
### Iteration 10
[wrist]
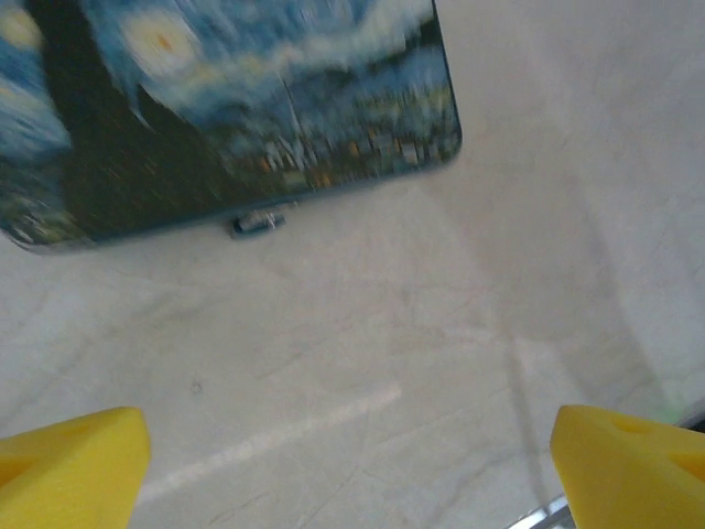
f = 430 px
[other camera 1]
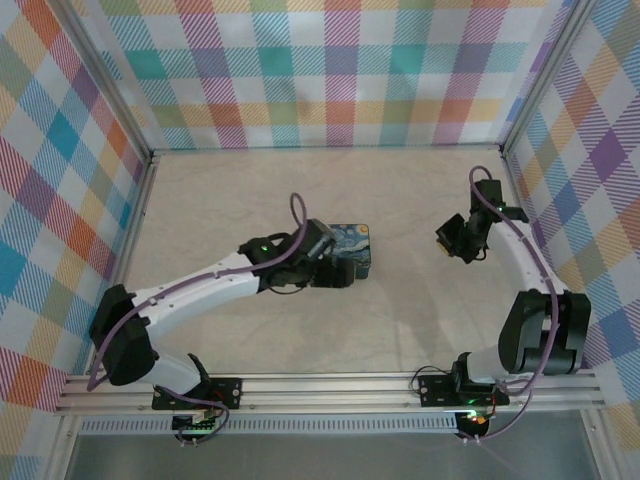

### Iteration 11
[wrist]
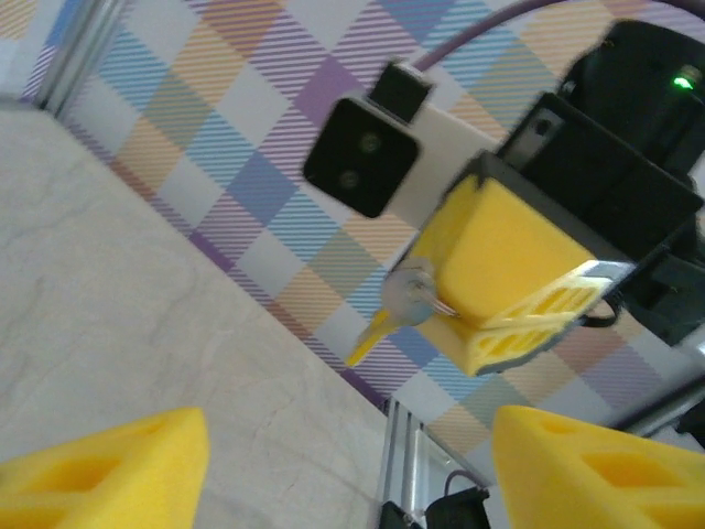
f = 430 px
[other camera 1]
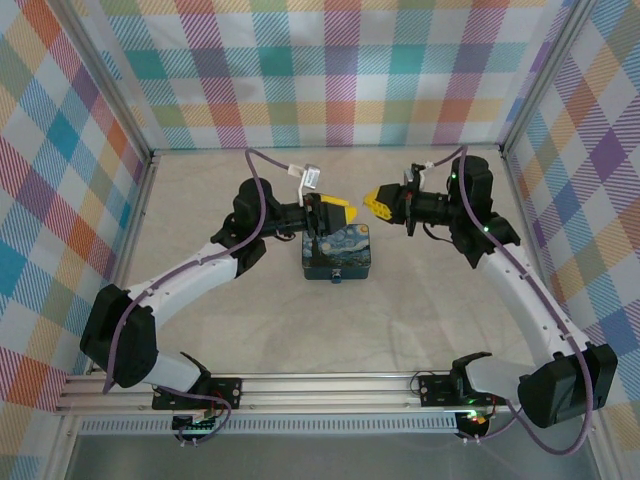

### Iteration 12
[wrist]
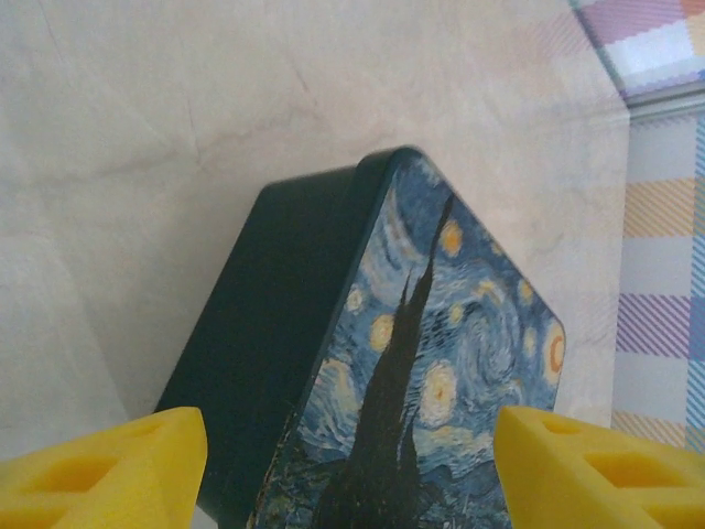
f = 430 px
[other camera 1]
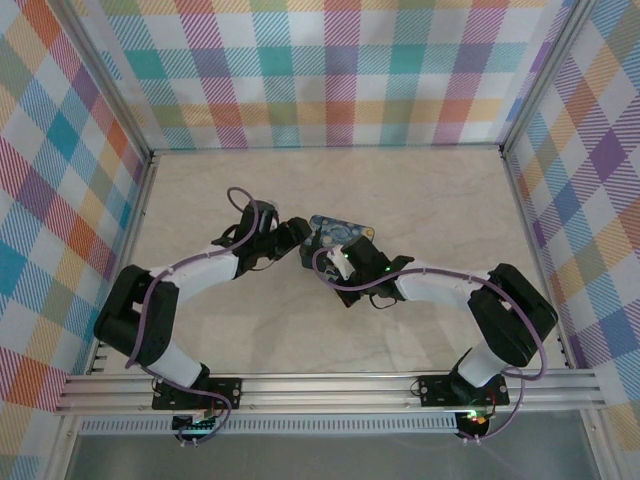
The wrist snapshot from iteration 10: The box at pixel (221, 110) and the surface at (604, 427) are 14.4 cm apart.
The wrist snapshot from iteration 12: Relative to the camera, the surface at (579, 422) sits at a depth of 8.0 cm.
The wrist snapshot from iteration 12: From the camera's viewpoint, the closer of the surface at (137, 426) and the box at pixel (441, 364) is the surface at (137, 426).
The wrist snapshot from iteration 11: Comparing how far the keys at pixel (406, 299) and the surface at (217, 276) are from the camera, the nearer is the keys at pixel (406, 299).
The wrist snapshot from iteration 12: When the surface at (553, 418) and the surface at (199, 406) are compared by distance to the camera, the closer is the surface at (553, 418).
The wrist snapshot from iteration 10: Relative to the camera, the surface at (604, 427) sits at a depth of 7.8 cm.
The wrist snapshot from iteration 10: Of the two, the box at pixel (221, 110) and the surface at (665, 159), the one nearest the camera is the box at pixel (221, 110).
